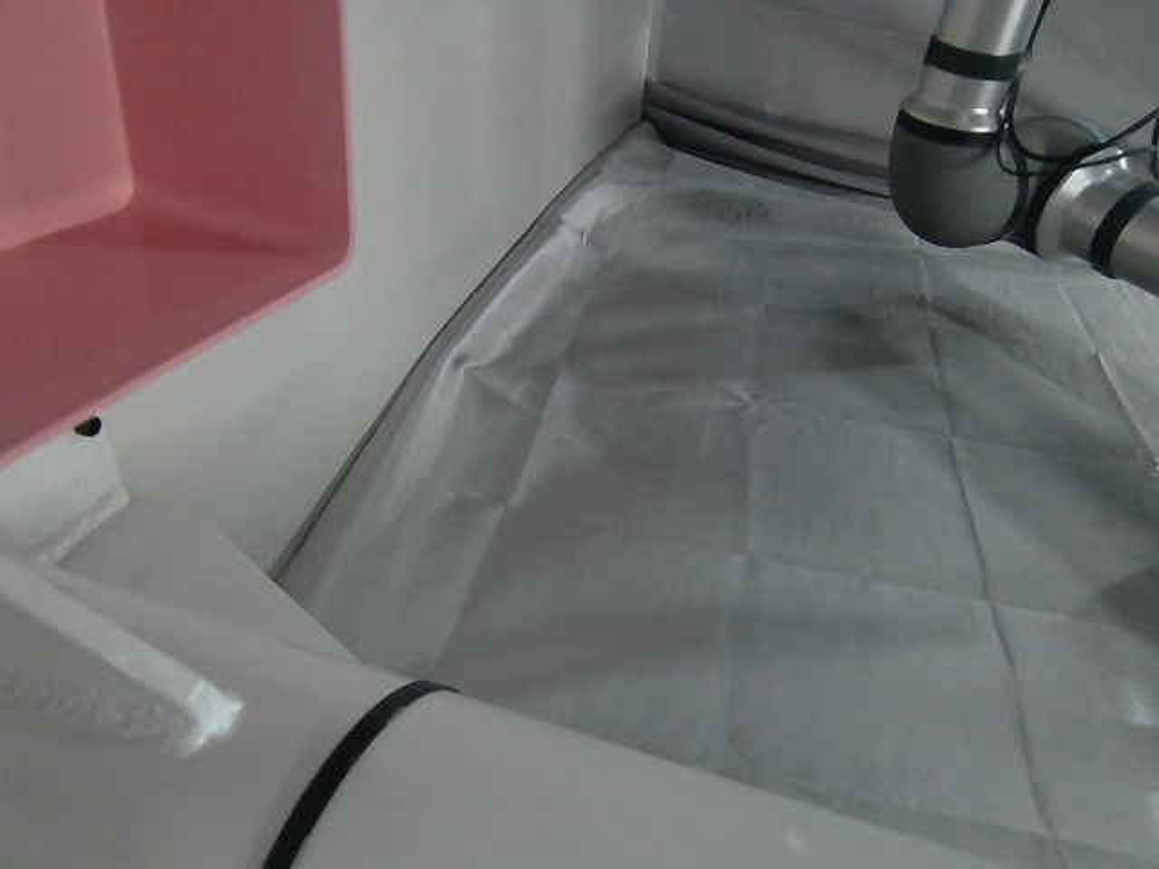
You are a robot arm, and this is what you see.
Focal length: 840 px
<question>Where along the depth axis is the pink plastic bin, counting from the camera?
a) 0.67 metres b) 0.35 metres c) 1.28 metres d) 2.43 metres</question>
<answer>b)</answer>
